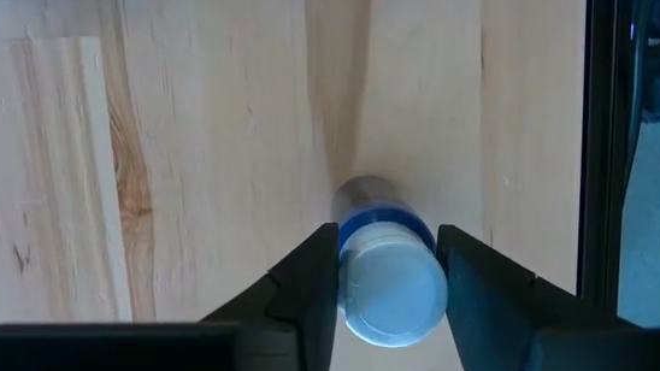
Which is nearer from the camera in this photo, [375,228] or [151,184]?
[375,228]

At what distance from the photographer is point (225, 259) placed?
7.72 inches

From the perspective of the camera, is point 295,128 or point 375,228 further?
point 295,128

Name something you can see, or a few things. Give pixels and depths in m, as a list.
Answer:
- blue bottle (384, 286): 0.094 m

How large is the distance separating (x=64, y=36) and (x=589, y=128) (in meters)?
0.253

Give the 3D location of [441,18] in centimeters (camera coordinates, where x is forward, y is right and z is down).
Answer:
(17.9, 5.2, -7.9)

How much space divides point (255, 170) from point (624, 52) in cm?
18.7

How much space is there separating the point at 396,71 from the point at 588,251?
5.33 inches

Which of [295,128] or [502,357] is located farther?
[295,128]

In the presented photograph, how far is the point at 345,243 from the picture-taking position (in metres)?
0.106

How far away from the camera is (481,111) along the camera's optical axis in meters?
0.185

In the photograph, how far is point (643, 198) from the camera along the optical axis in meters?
1.014

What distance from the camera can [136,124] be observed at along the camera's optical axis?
0.187 metres

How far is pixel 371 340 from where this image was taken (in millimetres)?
96

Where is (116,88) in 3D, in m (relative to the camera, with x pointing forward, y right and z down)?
(0.185, -0.099, -0.045)

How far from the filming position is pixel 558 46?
7.10 inches

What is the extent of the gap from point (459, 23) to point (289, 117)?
0.301ft

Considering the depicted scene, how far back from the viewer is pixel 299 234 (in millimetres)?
194
